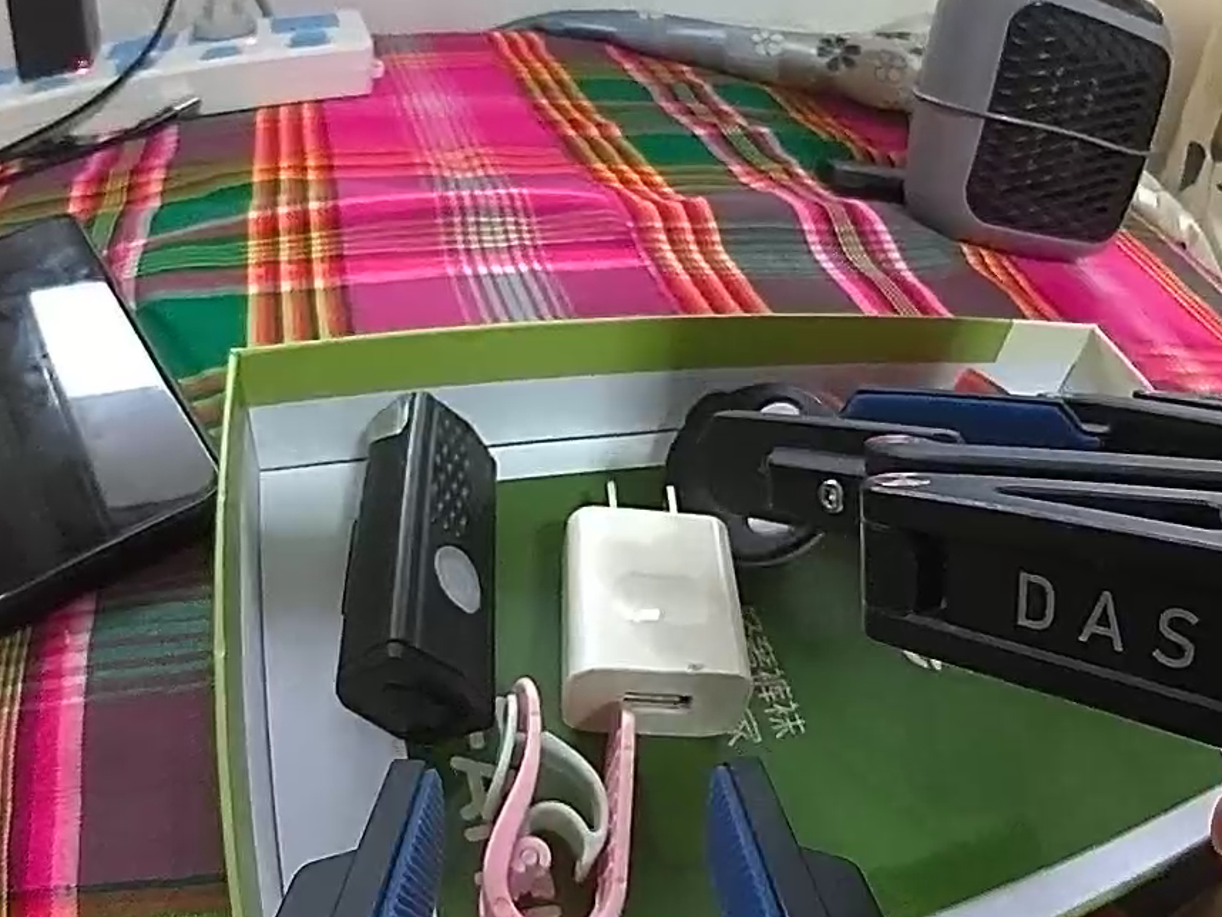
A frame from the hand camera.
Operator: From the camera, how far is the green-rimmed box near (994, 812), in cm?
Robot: The camera is 15.4 cm from the green-rimmed box near (994, 812).
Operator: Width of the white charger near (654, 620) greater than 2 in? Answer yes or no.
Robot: No
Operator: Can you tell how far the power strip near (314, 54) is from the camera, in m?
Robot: It's roughly 0.330 m from the lens.
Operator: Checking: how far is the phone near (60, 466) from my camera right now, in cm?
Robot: 17.5 cm, roughly.
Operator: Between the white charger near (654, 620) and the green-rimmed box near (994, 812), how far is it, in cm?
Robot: About 8.0 cm apart.
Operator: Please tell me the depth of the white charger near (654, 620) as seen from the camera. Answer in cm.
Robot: Looks like 15.1 cm.
